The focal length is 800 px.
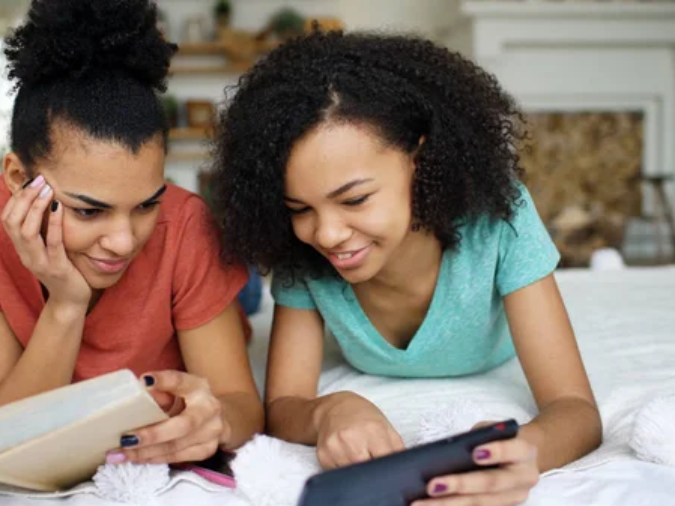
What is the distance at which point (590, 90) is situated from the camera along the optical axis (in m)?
5.35

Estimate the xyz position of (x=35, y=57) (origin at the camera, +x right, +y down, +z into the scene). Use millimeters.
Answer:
(-401, -260, 1039)

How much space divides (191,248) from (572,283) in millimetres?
1459

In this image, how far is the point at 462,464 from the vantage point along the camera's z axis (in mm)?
792

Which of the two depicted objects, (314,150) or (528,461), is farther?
(314,150)

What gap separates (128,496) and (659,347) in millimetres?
1152

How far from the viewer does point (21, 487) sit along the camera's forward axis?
897 mm

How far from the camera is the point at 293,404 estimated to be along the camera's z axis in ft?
3.84

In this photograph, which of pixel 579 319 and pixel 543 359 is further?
pixel 579 319

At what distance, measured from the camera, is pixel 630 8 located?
16.9ft

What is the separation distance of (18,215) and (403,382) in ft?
2.42

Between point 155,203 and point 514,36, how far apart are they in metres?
4.54

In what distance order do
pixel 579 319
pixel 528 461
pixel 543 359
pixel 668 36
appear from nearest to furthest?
pixel 528 461, pixel 543 359, pixel 579 319, pixel 668 36

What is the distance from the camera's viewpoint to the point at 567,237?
4.68 meters

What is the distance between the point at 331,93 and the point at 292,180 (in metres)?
0.13

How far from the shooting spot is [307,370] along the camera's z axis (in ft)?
4.19

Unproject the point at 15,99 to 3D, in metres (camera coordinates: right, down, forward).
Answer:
(-0.45, -0.22, 1.10)

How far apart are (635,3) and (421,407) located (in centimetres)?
459

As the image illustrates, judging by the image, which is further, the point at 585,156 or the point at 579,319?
the point at 585,156

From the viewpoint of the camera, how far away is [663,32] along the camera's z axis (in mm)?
5258

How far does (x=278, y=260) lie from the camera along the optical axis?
1291 mm

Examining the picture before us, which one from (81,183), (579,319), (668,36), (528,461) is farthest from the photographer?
(668,36)

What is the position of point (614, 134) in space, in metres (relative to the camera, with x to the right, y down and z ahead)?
(1.84, -0.79, 5.43)
